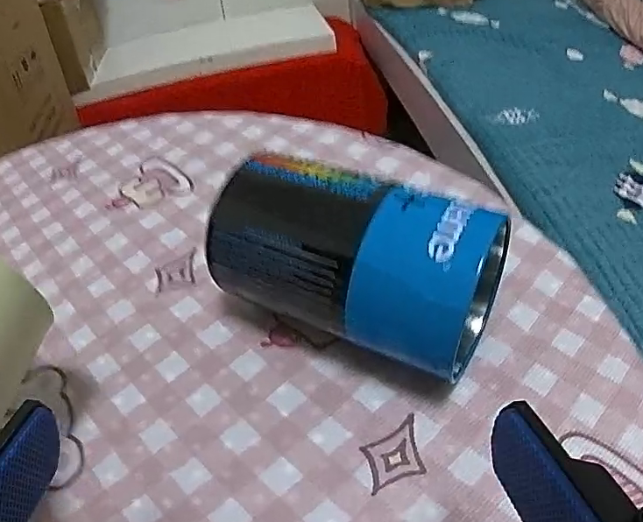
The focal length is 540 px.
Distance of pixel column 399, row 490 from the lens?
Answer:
Approximately 0.18 m.
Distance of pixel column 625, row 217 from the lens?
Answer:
Approximately 0.67 m.
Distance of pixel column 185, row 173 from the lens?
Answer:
Approximately 0.33 m.
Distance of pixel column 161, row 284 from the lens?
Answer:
Approximately 0.27 m.
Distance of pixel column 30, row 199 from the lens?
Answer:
Approximately 0.34 m.
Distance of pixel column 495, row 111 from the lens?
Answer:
Approximately 0.89 m.
